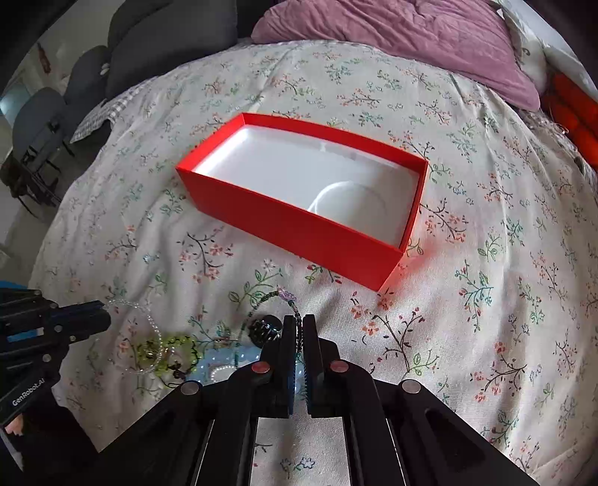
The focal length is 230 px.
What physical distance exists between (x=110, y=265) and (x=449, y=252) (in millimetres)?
326

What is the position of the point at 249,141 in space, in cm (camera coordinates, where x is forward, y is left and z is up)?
(18.4, 4.5, 11.0)

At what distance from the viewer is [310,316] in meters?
0.117

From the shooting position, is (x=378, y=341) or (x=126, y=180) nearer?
(x=378, y=341)

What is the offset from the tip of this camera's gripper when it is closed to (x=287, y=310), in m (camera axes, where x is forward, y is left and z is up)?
(0.030, 0.010, 0.003)

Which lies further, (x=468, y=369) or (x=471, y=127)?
(x=471, y=127)

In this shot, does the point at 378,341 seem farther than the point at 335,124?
No

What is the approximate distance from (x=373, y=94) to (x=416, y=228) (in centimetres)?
22.4

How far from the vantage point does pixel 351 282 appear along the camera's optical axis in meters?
0.161

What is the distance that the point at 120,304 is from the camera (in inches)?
6.69

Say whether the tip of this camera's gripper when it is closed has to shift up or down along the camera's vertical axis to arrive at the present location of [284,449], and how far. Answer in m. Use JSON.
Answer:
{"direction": "down", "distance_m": 0.086}

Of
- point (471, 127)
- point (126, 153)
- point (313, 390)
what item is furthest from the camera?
point (126, 153)

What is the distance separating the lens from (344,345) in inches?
5.71

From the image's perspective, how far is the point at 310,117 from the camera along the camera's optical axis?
243mm

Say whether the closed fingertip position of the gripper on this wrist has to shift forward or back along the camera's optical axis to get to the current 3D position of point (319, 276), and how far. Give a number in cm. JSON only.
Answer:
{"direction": "forward", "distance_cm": 3.7}

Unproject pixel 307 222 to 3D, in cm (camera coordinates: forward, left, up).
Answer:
(12.9, -0.4, 2.3)

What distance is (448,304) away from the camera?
0.474 feet

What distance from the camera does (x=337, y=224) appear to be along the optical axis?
11.8 centimetres

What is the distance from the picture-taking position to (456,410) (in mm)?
111

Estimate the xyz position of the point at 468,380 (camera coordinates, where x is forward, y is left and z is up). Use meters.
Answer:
(0.120, -0.124, -0.087)

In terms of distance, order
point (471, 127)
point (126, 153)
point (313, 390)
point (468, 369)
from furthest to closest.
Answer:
point (126, 153)
point (471, 127)
point (468, 369)
point (313, 390)

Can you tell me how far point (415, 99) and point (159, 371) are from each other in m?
0.438

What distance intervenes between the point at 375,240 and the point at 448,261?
0.092 m

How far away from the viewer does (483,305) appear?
0.140m

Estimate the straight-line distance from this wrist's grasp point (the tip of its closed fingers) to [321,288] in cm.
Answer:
4.0

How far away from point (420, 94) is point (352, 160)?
23.8cm

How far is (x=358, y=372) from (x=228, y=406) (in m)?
0.045
